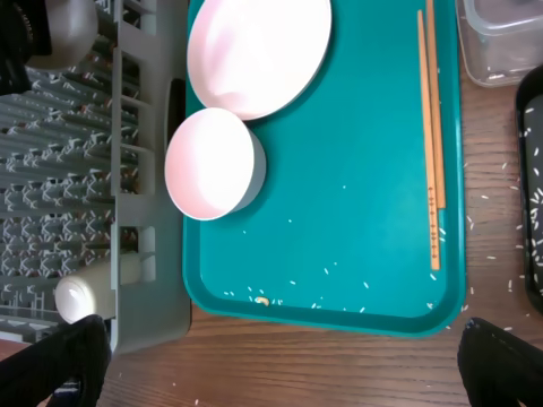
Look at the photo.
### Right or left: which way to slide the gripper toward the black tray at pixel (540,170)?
right

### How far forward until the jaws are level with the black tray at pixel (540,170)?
approximately 8.1 in

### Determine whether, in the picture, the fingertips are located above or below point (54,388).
above

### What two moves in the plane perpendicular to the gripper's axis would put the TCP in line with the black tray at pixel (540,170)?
8.1 in right, 1.1 in down

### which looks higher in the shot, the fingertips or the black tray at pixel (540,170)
the black tray at pixel (540,170)

